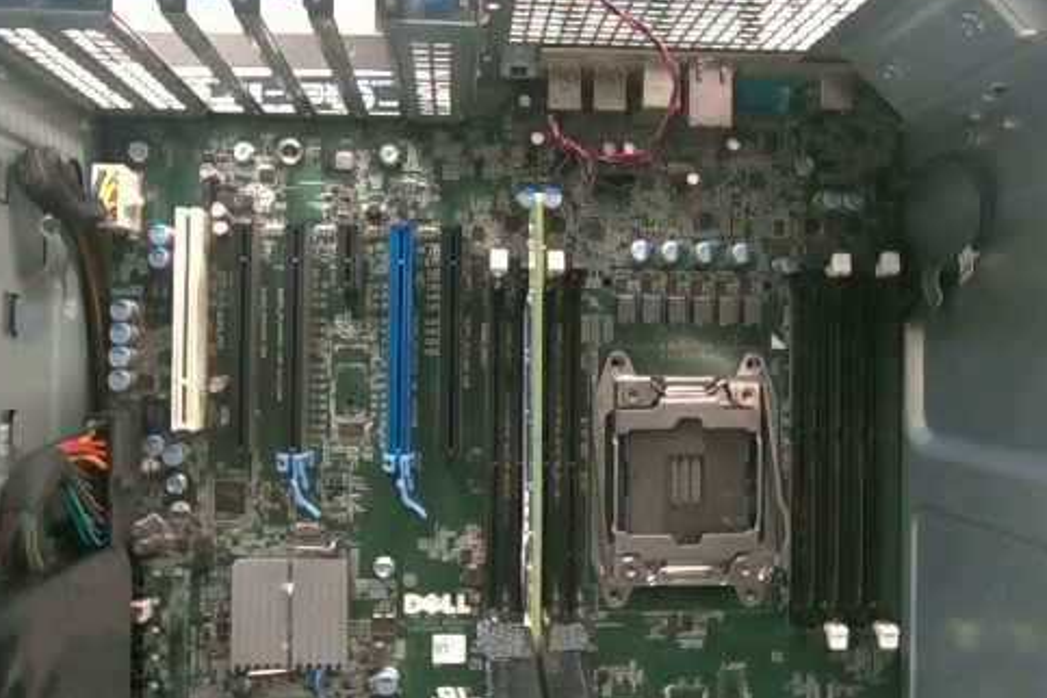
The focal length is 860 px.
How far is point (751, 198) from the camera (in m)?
0.35
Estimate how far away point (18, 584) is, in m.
0.25
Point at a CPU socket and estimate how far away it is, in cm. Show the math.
Pixel: (690, 512)
Opposite edges: (690, 378), (690, 586)
Span in pixels = 586 − 378 = 208 px
True span ≈ 8.3 cm
Depth = focal length × true span ÷ span in pixels = 860 × 8.3 ÷ 208 = 34.3 cm
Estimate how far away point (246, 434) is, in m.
0.33
